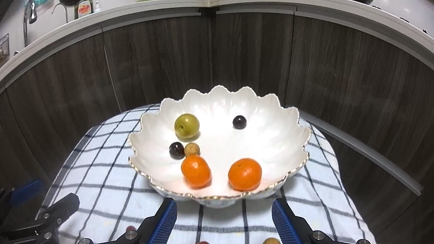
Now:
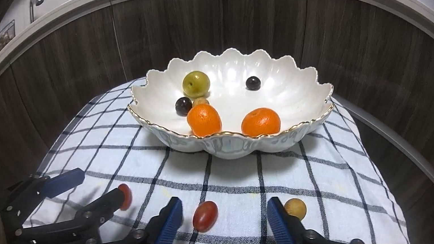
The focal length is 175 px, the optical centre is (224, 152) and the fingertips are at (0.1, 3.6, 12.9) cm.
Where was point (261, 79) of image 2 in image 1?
[247, 118]
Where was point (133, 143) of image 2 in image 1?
[133, 185]
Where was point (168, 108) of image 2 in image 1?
[163, 151]
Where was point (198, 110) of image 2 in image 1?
[190, 163]
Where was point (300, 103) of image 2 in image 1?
[282, 144]
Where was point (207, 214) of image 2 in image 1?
out of view
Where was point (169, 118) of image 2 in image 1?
[164, 162]
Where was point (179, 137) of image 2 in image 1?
[175, 194]
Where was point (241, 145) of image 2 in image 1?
[226, 202]
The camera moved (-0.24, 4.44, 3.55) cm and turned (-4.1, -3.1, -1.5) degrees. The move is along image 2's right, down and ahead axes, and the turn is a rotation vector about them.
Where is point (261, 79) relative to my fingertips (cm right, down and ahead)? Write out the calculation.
In image 1: (247, 118)
Lens distortion: too large to triangulate
Depth by eye ≈ 30.9 cm
Right of the camera ≈ 7.2 cm
Down from the camera ≈ -14.0 cm
Offset = (right, down, depth) - fingertips = (7.2, -14.0, 30.9) - (0.1, 3.6, 12.9) = (7.1, -17.6, 18.0) cm
Between the fingers? no
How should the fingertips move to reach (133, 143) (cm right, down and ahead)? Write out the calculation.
In image 1: (133, 185)
Lens distortion: too large to triangulate
Depth by eye ≈ 22.9 cm
Right of the camera ≈ -13.3 cm
Down from the camera ≈ -1.4 cm
Offset = (right, down, depth) - fingertips = (-13.3, -1.4, 22.9) - (0.1, 3.6, 12.9) = (-13.4, -5.0, 10.0) cm
Between the fingers? no
